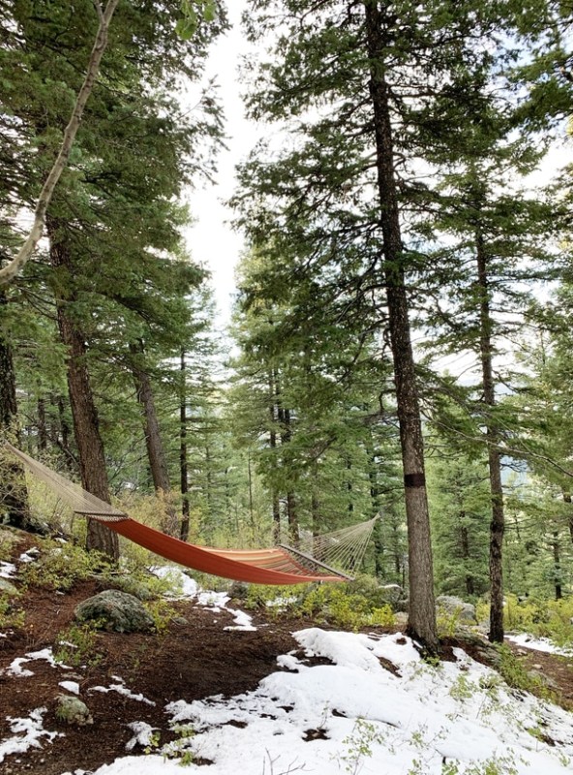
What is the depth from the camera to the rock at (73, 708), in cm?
233.0
